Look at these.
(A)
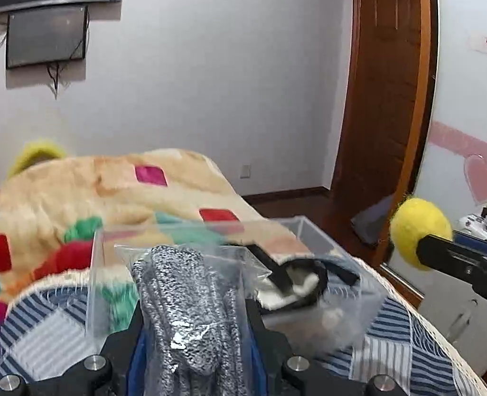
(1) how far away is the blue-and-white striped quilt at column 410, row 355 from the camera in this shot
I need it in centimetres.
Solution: 25.1 centimetres
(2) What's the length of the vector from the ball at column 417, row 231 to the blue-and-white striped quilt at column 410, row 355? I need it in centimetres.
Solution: 19.4 centimetres
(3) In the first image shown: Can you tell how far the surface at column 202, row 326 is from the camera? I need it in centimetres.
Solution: 9.2 centimetres
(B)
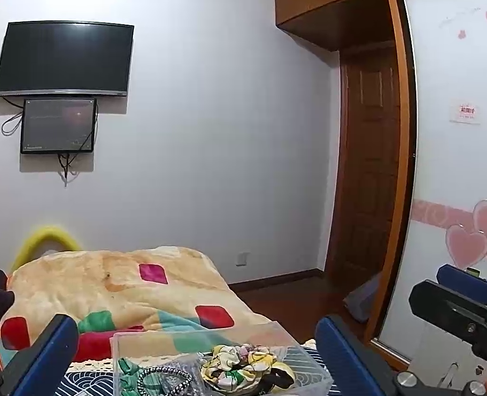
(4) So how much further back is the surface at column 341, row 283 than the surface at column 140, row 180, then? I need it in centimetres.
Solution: 73.4 centimetres
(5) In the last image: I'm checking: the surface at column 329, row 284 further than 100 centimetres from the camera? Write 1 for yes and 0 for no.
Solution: 1
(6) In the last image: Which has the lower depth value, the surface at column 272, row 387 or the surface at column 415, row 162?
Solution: the surface at column 272, row 387
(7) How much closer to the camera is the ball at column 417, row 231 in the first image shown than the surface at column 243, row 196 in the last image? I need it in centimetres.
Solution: 183.4 centimetres
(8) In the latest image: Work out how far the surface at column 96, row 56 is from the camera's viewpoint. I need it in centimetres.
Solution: 126.9 centimetres
